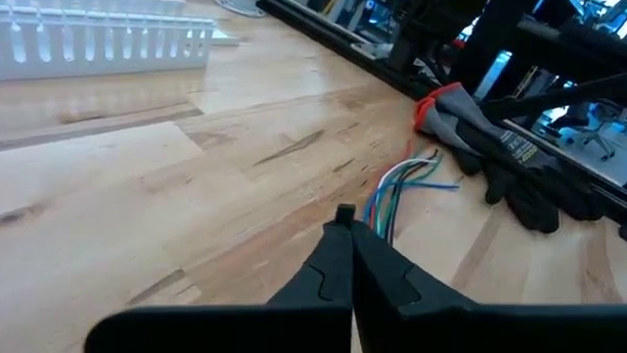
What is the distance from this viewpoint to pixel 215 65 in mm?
363

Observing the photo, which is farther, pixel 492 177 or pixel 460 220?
pixel 492 177

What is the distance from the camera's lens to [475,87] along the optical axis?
0.771m

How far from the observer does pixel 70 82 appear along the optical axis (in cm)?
25.5

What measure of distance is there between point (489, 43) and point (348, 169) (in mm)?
627

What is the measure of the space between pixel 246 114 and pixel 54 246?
184mm

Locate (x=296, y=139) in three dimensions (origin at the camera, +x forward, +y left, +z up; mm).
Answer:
(296, 15, 32)

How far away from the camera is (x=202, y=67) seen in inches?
13.73

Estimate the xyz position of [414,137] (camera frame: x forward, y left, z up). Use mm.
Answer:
(386, -117, 45)

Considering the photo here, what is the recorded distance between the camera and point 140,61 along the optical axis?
0.293 meters

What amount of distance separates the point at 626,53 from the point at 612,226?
37.0cm

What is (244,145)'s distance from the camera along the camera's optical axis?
0.867 feet

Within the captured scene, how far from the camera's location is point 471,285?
0.224m

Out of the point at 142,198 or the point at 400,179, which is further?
the point at 400,179

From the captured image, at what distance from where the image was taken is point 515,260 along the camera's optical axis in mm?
262

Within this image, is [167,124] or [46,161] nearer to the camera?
[46,161]

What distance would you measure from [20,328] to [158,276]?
49 mm
